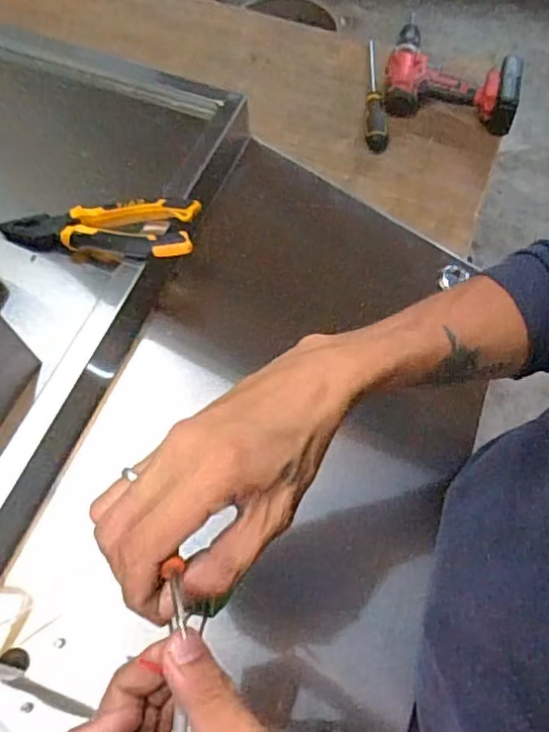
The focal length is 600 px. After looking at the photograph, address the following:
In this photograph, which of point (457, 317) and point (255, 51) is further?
point (255, 51)

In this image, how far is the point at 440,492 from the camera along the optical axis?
0.695 m

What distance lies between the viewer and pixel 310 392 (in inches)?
12.42

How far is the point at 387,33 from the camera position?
2.320 m

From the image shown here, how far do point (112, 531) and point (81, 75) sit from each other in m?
0.492

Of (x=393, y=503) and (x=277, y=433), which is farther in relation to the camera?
(x=393, y=503)

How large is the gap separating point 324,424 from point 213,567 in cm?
8.5

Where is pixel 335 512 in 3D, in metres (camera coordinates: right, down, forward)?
(0.070, 0.161, 0.674)

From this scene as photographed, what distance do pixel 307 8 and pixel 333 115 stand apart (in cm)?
104.8

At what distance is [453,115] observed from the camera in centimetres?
87.9

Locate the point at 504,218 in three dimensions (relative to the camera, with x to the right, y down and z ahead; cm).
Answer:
(69.2, -44.4, 171.6)

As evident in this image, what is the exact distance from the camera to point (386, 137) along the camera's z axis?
86.7cm

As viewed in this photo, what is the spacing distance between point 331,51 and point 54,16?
457 mm

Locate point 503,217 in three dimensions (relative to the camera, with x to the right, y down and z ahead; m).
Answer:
(0.684, -0.446, 1.712)

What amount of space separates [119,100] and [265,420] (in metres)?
0.453

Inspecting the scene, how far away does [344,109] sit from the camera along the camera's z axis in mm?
891

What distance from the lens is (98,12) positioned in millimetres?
997

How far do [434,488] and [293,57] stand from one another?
0.716 meters

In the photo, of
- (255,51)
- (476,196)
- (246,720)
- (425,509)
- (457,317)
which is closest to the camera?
(246,720)

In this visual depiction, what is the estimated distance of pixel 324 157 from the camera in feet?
2.811

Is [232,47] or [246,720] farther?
[232,47]

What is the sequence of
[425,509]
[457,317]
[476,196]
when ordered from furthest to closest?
[476,196], [425,509], [457,317]

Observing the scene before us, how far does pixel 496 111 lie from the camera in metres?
0.844
